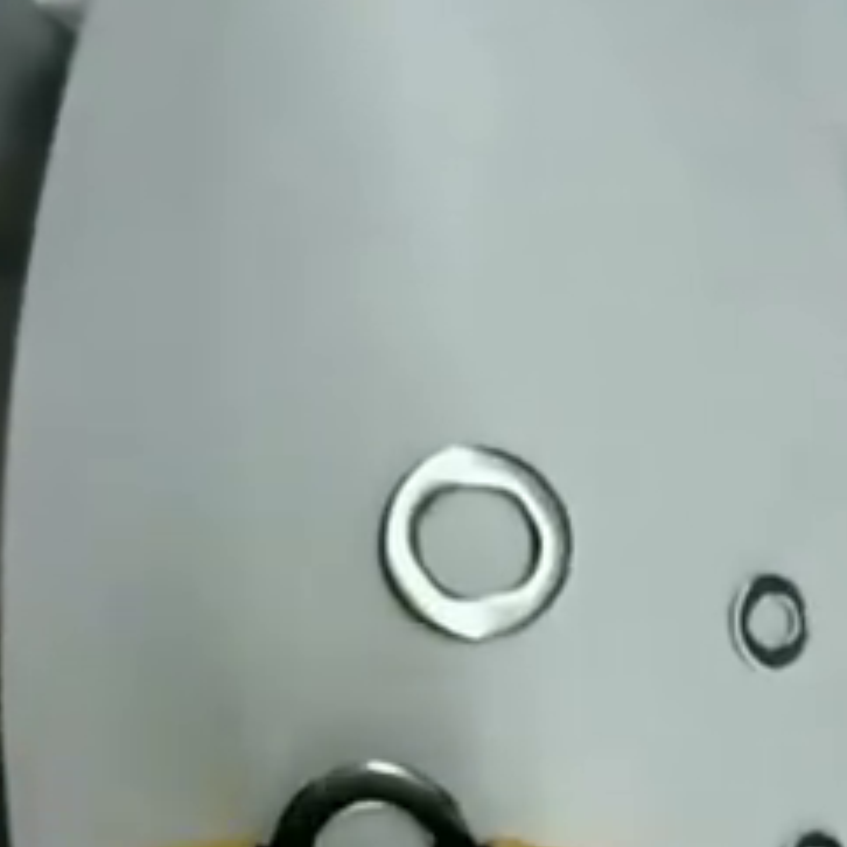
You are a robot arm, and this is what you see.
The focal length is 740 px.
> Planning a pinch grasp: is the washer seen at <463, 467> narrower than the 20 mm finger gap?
No.
